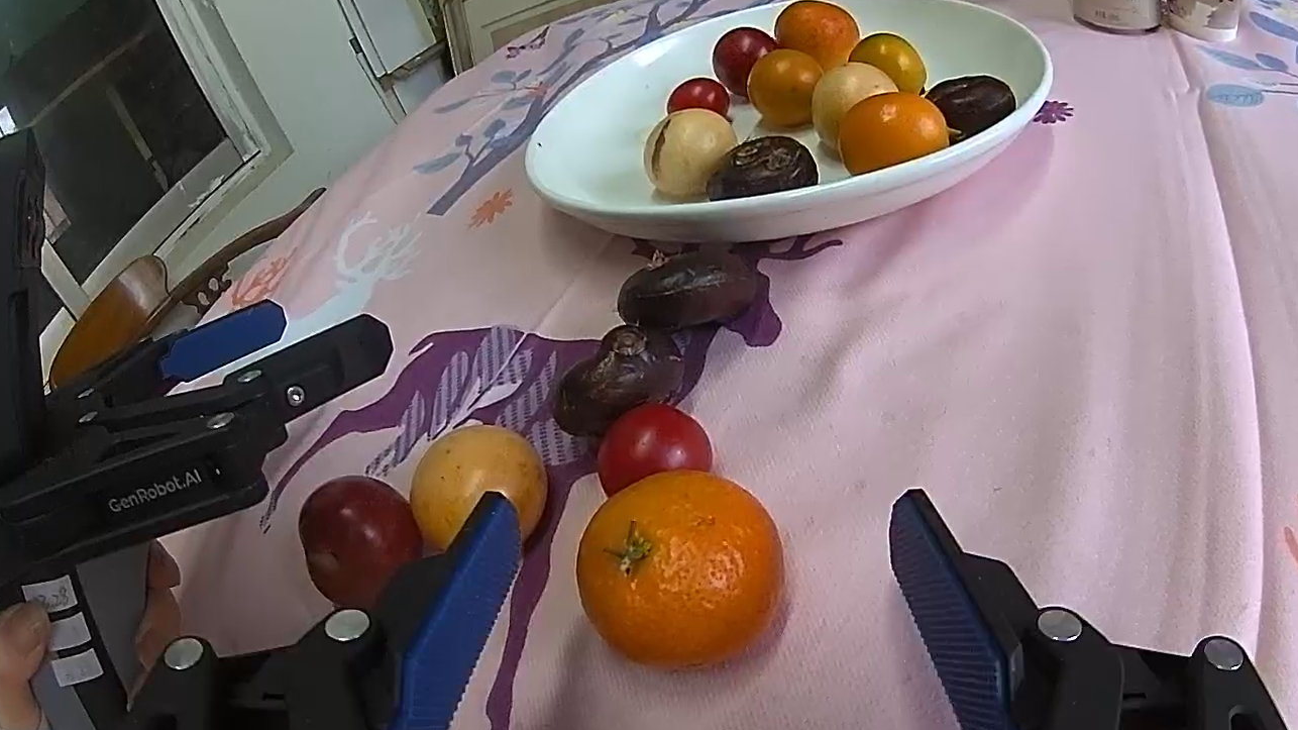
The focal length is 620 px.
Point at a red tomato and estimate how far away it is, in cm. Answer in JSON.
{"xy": [655, 436], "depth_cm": 15.5}
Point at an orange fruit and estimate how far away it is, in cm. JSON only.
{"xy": [678, 568], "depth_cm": 11.3}
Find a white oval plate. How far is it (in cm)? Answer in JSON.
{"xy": [582, 159], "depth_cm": 30.3}
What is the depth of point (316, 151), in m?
1.170
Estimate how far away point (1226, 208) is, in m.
0.172
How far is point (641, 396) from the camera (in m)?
0.167
